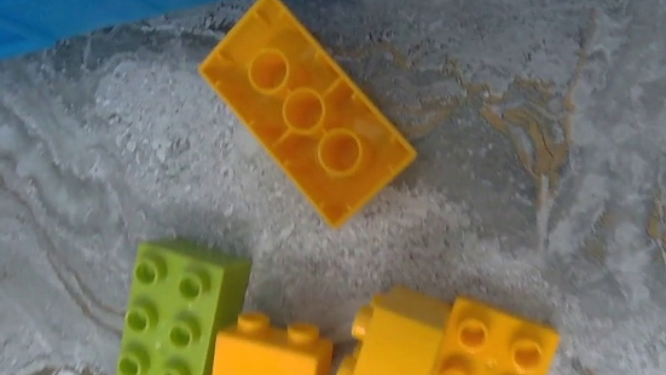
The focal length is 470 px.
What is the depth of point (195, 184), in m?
0.168
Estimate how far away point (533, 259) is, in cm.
14.4
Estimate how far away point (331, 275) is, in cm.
15.9
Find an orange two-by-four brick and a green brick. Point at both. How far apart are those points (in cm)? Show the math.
Orange two-by-four brick: pixel (294, 97), depth ~ 13.5 cm
Green brick: pixel (189, 287), depth ~ 14.9 cm
Offset across the image ~ 6.7 cm
Depth offset = 14.9 - 13.5 = 1.4 cm
Distance = sqrt(offset across the image**2 + depth offset**2) = sqrt(6.7**2 + 1.4**2) = 6.8 cm
